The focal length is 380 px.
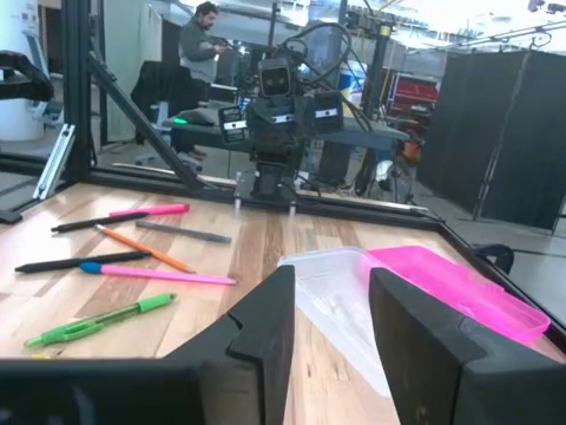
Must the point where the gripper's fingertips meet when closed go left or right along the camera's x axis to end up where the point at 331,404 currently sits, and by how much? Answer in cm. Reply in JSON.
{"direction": "right", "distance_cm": 2.6}

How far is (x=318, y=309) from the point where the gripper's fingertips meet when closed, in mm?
298

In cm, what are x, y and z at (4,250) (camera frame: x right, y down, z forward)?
(-33.4, 4.6, 46.8)

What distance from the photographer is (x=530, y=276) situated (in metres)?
2.834

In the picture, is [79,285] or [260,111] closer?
[79,285]

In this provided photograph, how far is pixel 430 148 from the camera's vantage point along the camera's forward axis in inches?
184.10

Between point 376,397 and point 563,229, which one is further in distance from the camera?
point 563,229

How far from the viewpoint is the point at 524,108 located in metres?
3.563

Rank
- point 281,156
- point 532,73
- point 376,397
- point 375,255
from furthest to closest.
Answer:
1. point 532,73
2. point 281,156
3. point 375,255
4. point 376,397

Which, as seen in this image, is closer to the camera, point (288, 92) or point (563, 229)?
point (288, 92)

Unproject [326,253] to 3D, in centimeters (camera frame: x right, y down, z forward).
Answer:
(5.7, 5.4, 50.8)

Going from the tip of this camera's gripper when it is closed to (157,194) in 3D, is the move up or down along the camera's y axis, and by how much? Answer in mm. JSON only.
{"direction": "up", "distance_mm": 54}

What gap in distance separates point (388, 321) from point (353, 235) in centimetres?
61.4

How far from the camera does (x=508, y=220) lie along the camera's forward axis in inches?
155.35

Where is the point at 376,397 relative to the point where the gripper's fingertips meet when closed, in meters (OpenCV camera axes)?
(0.067, 0.141, 0.220)

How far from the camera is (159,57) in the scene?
362.4cm

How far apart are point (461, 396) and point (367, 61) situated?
65.59 inches

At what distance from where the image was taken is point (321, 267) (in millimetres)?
503

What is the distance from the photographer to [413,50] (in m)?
4.572

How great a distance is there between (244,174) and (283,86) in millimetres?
256

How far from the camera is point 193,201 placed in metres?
0.735

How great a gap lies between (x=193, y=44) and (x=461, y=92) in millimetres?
2886

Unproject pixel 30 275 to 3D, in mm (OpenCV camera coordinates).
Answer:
(-276, 69, 426)

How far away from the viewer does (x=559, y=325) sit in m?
0.454

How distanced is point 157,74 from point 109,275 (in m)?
3.368

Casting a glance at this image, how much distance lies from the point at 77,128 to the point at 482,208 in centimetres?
407.4

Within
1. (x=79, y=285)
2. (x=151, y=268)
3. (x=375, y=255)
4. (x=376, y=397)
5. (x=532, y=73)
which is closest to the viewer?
(x=376, y=397)
